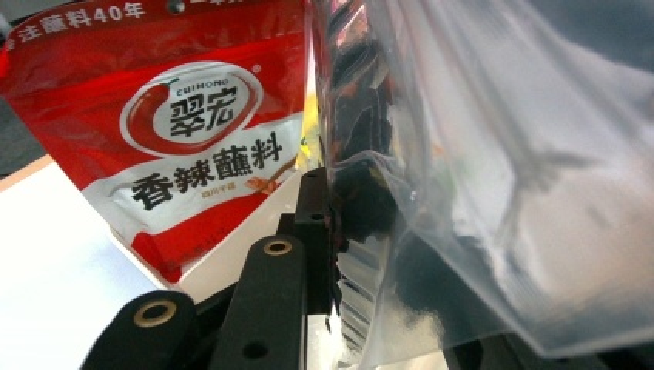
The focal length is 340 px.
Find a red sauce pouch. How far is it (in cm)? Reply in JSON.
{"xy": [153, 88], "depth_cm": 17.4}
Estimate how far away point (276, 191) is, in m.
0.28
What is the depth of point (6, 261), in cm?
29.4
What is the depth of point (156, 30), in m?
0.15
